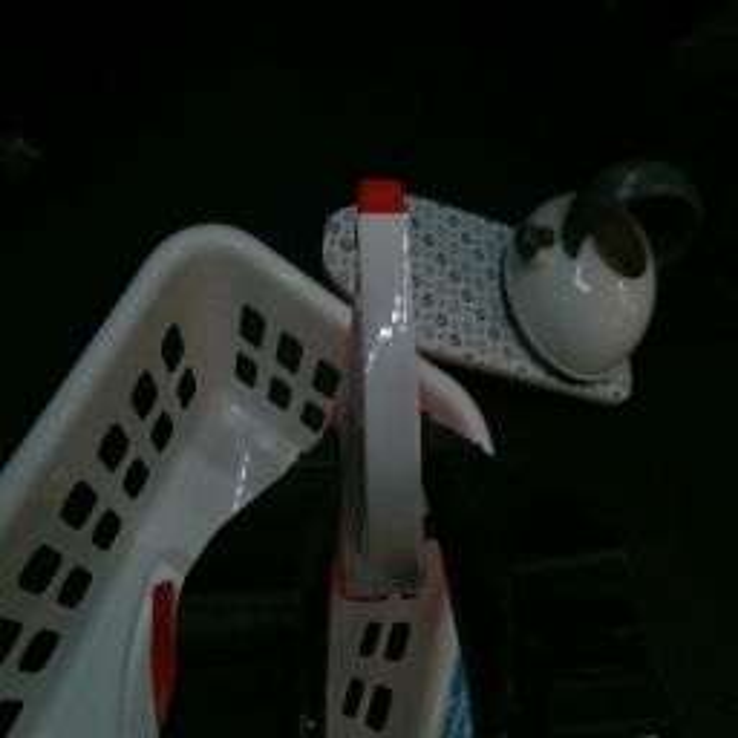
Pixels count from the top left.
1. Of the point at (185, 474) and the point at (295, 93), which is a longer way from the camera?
the point at (295, 93)
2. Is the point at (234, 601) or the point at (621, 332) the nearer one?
the point at (234, 601)
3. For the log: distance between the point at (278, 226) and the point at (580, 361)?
267 mm
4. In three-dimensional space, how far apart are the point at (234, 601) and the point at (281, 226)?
358 mm
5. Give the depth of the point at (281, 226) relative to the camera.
401 mm
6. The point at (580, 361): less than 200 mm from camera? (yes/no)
no
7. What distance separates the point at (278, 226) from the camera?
400 mm
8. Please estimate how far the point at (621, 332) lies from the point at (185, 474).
332 mm
